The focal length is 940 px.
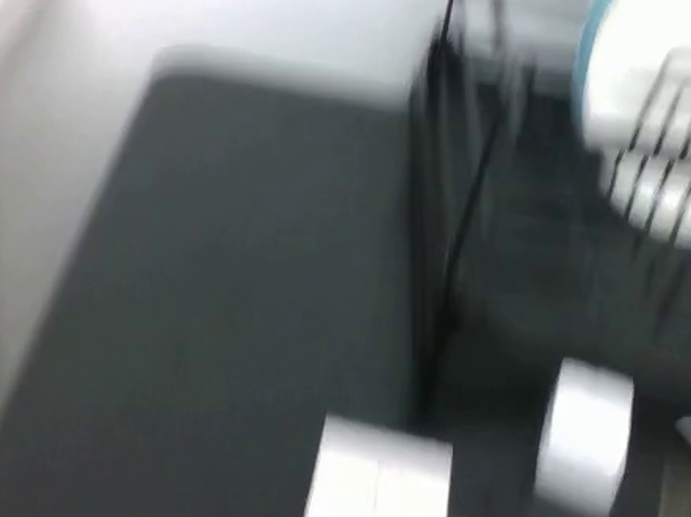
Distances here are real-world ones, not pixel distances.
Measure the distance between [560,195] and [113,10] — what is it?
343 mm

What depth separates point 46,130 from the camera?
0.74 m

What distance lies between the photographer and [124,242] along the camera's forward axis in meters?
0.53

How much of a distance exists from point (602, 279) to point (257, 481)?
0.25 metres

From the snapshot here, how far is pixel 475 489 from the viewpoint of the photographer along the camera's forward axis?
0.42 meters

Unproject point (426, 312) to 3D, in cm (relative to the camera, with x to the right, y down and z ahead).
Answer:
(4.3, 2.9, 49.7)

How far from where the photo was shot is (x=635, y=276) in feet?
1.81

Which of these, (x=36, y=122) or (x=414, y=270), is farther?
(x=36, y=122)

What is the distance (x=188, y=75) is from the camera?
2.289ft

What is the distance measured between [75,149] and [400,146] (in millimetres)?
261

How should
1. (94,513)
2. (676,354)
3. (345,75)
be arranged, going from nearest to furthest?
(94,513) < (676,354) < (345,75)

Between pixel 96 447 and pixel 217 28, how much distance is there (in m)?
0.37

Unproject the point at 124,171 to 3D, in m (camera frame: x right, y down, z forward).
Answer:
(-0.136, -0.054, 0.587)

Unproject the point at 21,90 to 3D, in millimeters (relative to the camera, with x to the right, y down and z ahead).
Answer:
(-243, -127, 721)

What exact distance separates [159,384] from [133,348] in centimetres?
2.8

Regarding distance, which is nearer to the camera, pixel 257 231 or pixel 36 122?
pixel 257 231

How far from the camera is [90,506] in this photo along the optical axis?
386 mm

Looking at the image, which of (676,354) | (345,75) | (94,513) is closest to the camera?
(94,513)

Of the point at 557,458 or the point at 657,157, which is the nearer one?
the point at 557,458

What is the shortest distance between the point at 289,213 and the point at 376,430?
178mm

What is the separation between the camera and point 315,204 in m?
0.59

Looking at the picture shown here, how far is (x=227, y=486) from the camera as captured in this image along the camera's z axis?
1.327 feet

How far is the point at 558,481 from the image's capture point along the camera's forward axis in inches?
16.92
